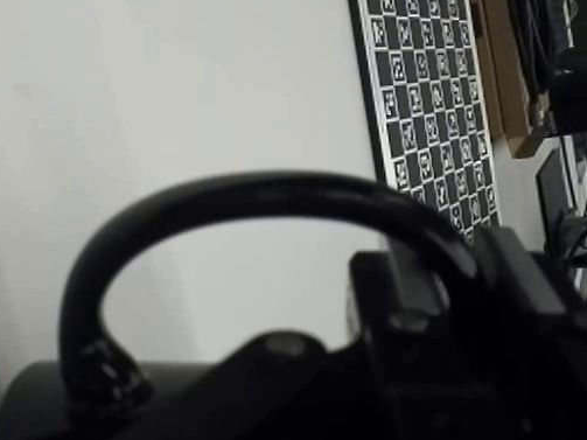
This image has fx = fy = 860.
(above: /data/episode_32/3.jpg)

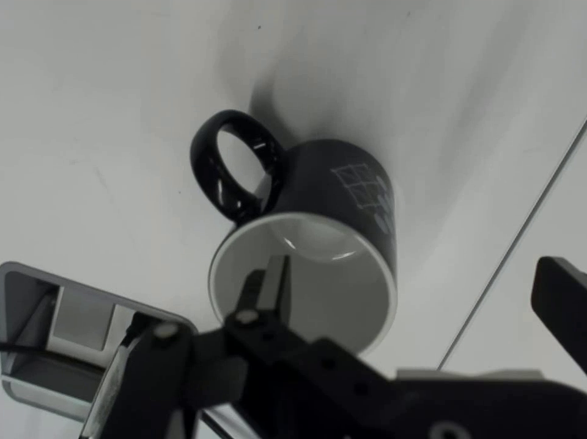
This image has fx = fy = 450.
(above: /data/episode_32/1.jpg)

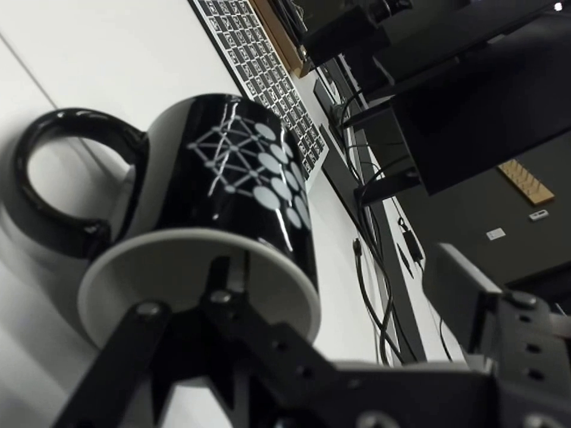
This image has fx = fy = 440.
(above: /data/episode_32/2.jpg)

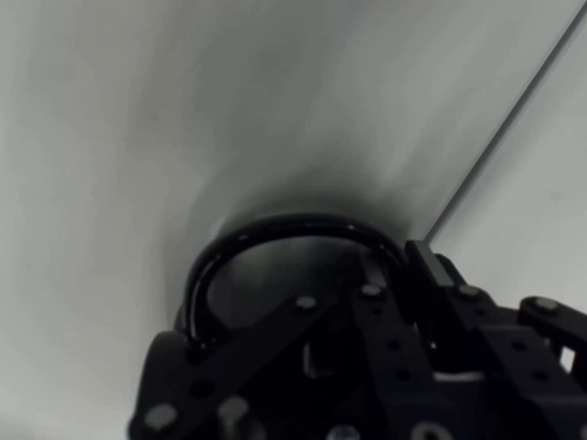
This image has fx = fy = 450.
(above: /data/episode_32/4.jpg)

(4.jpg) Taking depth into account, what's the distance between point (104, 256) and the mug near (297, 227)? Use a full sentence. The 3D distance between point (104, 256) and the mug near (297, 227) comes to 7.5 cm.
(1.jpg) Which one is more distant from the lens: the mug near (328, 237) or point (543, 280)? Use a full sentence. Given the mug near (328, 237) and point (543, 280), the farther one from the lens is the mug near (328, 237).
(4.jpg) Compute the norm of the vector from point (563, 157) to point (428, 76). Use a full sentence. The distance separating point (563, 157) and point (428, 76) is roughly 6.8 cm.
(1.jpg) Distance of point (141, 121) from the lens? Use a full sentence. The estimated depth of point (141, 121) from the camera is 28.4 cm.
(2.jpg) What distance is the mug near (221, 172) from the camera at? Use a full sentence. The photo places the mug near (221, 172) at a depth of 14.2 cm.
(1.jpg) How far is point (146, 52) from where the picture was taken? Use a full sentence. The photo places point (146, 52) at a depth of 26.3 cm.
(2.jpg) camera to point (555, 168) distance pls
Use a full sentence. The z-distance from the camera to point (555, 168) is 447.1 cm.
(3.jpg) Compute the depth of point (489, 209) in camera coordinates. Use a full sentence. From where the picture was taken, point (489, 209) is about 66.0 cm away.
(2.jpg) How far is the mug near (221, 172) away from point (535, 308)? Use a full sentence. Between the mug near (221, 172) and point (535, 308), the distance is 9.9 cm.
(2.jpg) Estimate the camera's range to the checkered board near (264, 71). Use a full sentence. The camera sees the checkered board near (264, 71) at a depth of 61.3 cm.
